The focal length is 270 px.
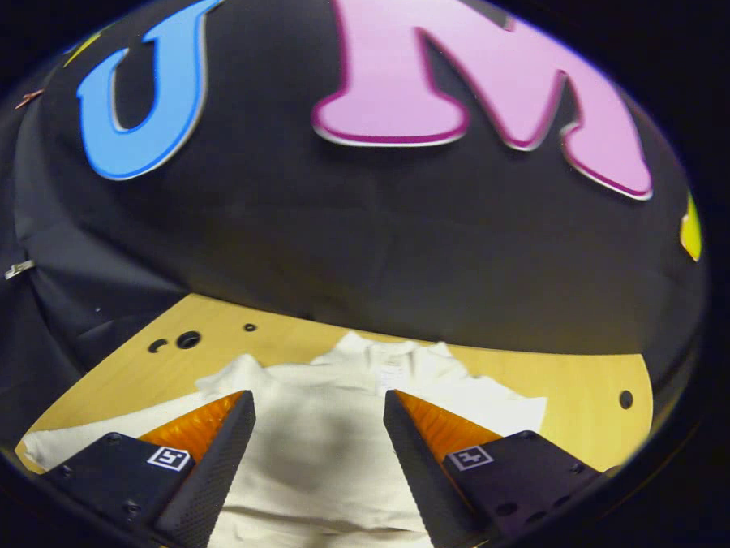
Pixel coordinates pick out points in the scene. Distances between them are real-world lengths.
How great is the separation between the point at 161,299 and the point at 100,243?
22.8 cm

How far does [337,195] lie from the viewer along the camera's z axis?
0.243 metres

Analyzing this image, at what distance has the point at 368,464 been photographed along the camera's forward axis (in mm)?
210

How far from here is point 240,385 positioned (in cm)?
29.4

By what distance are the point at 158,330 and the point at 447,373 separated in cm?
53.5

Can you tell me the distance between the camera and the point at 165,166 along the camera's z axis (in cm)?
22.4

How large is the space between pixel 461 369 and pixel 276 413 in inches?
10.45

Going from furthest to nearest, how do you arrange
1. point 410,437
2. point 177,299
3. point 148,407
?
point 177,299, point 148,407, point 410,437

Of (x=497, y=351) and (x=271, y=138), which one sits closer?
(x=271, y=138)

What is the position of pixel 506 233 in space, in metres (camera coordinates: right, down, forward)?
(0.150, -0.048, 0.241)

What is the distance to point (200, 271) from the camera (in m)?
0.399

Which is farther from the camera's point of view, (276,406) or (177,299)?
(177,299)

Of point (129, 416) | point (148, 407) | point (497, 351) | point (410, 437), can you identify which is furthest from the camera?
point (497, 351)

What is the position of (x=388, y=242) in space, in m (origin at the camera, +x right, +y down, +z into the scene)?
(0.027, -0.038, 0.278)

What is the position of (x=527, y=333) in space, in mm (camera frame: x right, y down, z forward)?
(266, 99, 347)

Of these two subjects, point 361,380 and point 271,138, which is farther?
point 361,380

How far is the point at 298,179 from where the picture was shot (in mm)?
233

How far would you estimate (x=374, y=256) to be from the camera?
29.8 centimetres

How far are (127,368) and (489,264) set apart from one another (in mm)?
588

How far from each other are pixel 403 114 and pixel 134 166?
33.3cm

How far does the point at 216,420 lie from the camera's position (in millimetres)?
93

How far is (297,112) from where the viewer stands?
0.178m

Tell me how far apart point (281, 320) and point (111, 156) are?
0.437 metres
